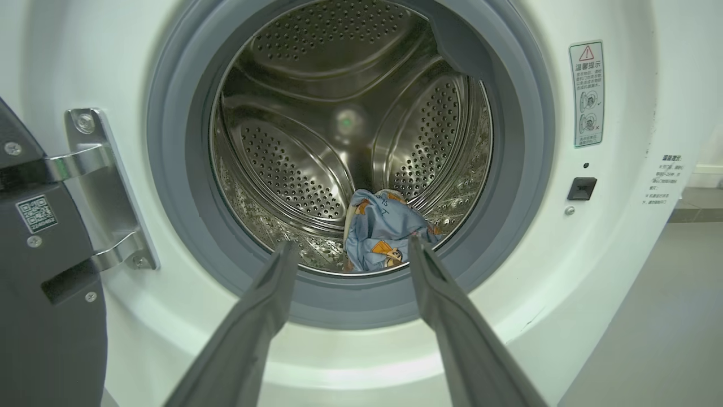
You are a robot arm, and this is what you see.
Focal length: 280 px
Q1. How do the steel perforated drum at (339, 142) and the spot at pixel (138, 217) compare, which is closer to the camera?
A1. The spot at pixel (138, 217)

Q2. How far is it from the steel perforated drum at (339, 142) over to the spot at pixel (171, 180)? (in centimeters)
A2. About 35.9 centimeters

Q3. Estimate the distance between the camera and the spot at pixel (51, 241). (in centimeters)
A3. About 16.8 centimeters

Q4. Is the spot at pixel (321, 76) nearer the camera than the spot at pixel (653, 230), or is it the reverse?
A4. The spot at pixel (653, 230)

